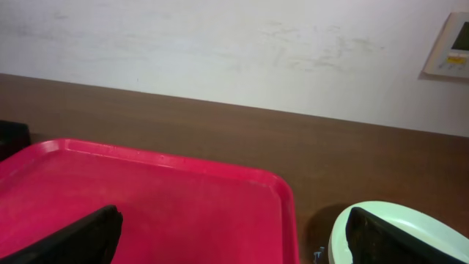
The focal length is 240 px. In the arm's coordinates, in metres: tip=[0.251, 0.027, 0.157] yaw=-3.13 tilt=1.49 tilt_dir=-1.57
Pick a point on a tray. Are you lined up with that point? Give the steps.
Tray: at (207, 210)
Spot straight below the gripper: below the image
Error right in the image ≈ -0.020 m
Error up in the image ≈ 0.156 m
Image right, in the arm's axes = (cos(yaw), sin(yaw)) = (cos(-3.13), sin(-3.13)) = (-1.000, -0.012)
Image up, in the arm's axes = (-sin(yaw), cos(yaw)) = (0.012, -1.000)
Move = error right * image right + error up * image up = -0.020 * (-1.000, -0.012) + 0.156 * (0.012, -1.000) = (0.022, -0.156) m
Goal = tip + move = (0.251, 0.027) + (0.022, -0.156) = (0.273, -0.129) m
Length of the move = sqrt(0.022^2 + (-0.156)^2) = 0.158 m
Lined up (within 0.02 m)? 0.158 >= 0.02, so no
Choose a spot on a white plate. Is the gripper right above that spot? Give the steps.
White plate: at (407, 219)
Spot straight below the gripper: below the image
Error right in the image ≈ 0.225 m
Error up in the image ≈ 0.132 m
Image right, in the arm's axes = (cos(yaw), sin(yaw)) = (cos(-3.13), sin(-3.13)) = (-1.000, -0.012)
Image up, in the arm's axes = (-sin(yaw), cos(yaw)) = (0.012, -1.000)
Move = error right * image right + error up * image up = 0.225 * (-1.000, -0.012) + 0.132 * (0.012, -1.000) = (-0.223, -0.135) m
Goal = tip + move = (0.251, 0.027) + (-0.223, -0.135) = (0.028, -0.108) m
Length of the move = sqrt((-0.223)^2 + (-0.135)^2) = 0.261 m
Lined up (within 0.02 m)? 0.261 >= 0.02, so no
